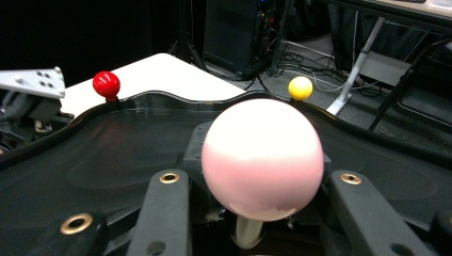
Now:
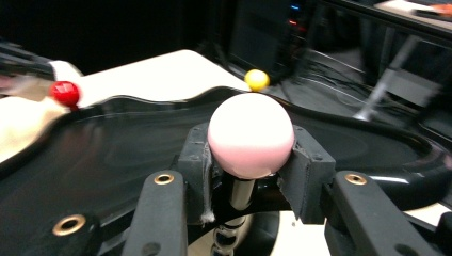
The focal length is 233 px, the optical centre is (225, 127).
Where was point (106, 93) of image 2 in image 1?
[78, 110]
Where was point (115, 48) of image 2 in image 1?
[81, 58]
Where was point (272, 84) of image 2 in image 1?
[252, 79]
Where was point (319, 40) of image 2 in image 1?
[290, 30]
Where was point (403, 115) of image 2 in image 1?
[378, 96]
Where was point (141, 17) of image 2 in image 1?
[106, 22]
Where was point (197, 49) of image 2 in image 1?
[170, 51]
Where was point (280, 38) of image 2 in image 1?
[253, 32]
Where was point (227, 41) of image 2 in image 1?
[200, 39]
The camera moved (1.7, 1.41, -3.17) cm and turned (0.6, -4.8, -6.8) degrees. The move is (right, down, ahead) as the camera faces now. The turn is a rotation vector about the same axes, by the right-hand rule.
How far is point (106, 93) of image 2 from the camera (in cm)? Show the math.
Same point in image 1: (78, 110)
Lens distortion: small
With the camera's turn undone = (78, 110) rotated by (-0.6, 4.8, 6.8) degrees = (107, 98)
Shift in y = 98 - 93 = 5 px, too small to triangulate
Depth ≈ 50.6 cm
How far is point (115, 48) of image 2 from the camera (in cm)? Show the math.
Same point in image 1: (81, 58)
Lens distortion: small
With the camera's turn undone = (81, 58) rotated by (-0.6, 4.8, 6.8) degrees = (115, 49)
Shift in y = 49 - 48 = 1 px, too small to triangulate
Depth ≈ 123.6 cm
